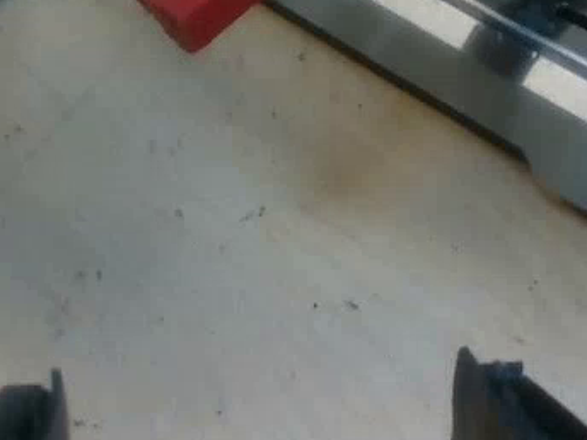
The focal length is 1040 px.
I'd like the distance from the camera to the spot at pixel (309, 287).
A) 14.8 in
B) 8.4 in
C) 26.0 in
A
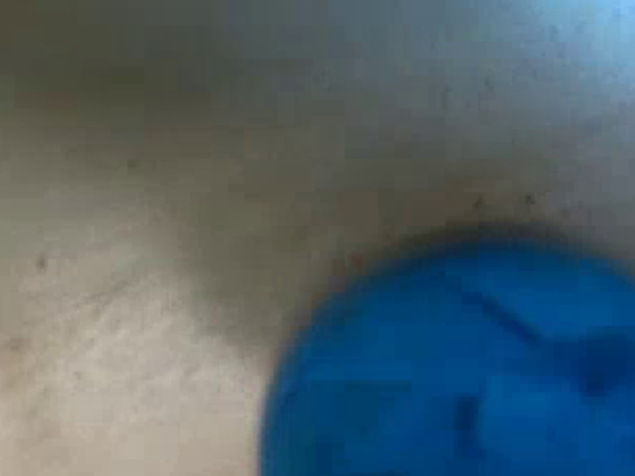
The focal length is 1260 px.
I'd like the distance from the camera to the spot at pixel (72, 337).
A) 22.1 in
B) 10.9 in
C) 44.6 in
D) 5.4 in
D
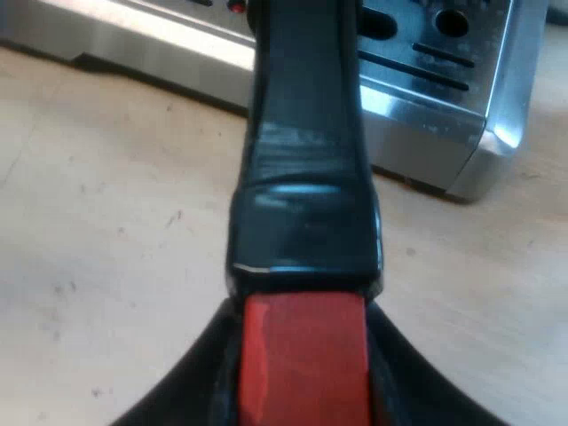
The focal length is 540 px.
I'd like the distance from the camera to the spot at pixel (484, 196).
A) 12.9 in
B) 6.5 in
A
